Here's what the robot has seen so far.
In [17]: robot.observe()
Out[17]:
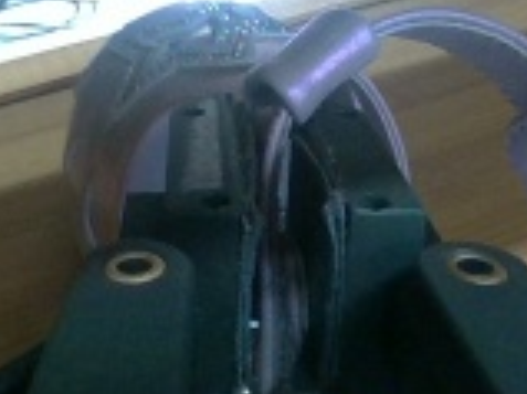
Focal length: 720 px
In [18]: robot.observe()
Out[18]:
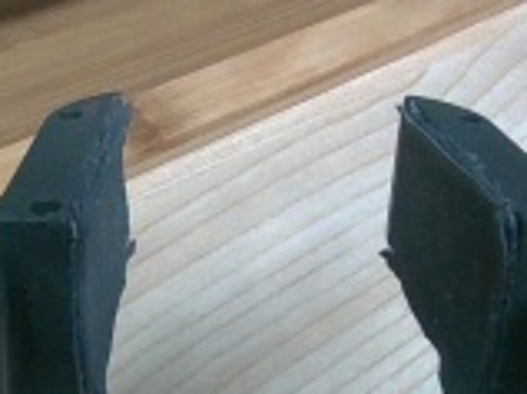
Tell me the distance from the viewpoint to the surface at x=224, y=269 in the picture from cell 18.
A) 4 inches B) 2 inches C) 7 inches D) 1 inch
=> C
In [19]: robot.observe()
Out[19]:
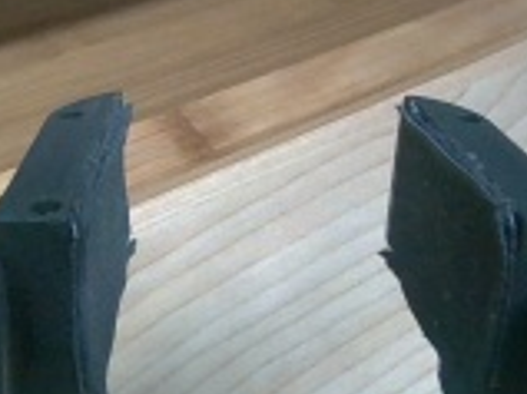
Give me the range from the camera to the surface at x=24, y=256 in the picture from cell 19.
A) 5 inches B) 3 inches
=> B
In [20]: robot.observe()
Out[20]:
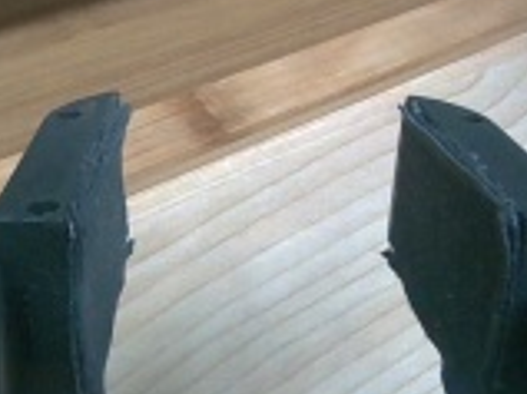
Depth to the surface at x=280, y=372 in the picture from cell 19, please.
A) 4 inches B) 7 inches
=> B
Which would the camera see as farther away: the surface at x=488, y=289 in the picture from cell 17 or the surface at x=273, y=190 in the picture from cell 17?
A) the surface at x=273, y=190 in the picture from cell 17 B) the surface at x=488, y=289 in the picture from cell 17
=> A
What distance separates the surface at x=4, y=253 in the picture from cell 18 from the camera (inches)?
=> 3 inches
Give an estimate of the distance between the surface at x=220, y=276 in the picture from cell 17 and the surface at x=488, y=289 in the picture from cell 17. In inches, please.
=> 1 inch
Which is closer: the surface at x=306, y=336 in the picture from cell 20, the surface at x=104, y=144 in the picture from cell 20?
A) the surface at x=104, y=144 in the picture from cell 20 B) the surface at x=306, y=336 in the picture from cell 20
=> A
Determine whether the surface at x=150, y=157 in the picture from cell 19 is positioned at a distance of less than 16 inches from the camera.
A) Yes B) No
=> A
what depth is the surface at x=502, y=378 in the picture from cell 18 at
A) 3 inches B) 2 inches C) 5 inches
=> A
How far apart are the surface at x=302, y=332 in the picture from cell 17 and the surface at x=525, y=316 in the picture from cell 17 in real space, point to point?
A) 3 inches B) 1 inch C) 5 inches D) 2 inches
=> B
